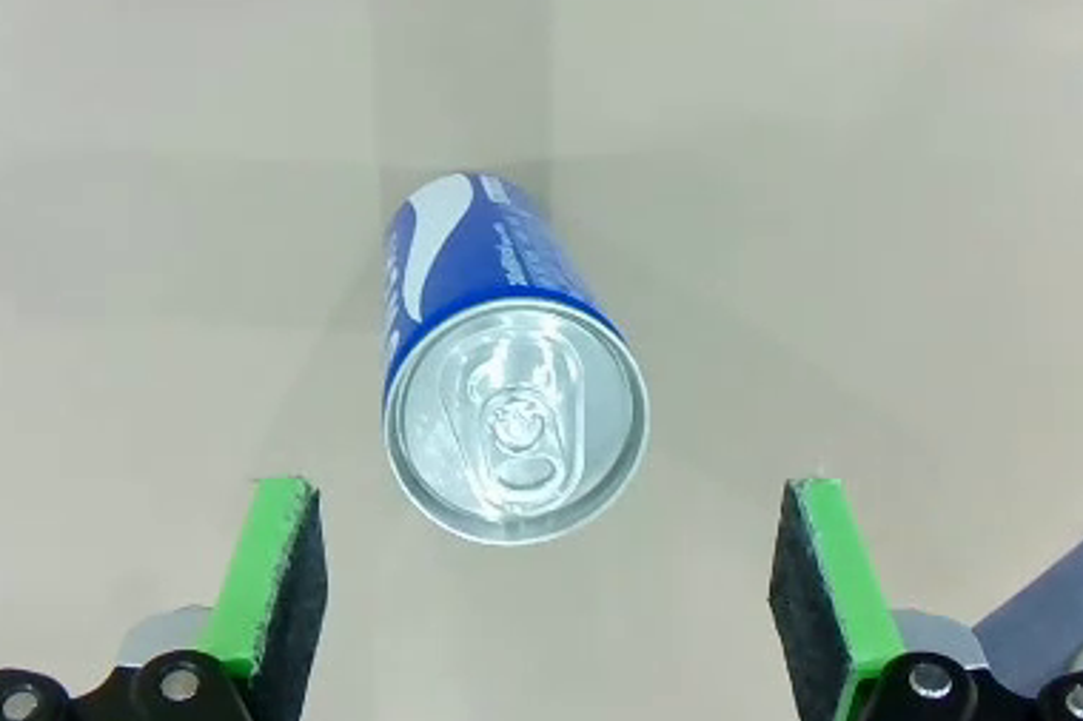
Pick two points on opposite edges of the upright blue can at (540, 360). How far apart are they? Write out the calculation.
True size ≈ 4.7 cm
Edge pixels: (386, 360), (634, 360)
Size in the image = 634 − 386 = 248 px
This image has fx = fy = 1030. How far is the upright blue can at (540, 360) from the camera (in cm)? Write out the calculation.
Distance from the camera = focal length × true size ÷ size in the image = 1030 × 4.7 ÷ 248 = 19.5 cm
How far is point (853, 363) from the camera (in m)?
0.353
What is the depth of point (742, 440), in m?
0.354
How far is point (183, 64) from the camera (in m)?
0.289
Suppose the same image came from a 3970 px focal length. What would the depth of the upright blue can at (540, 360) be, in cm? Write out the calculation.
Distance from the camera = focal length × true size ÷ size in the image = 3970 × 4.7 ÷ 248 = 75.2 cm
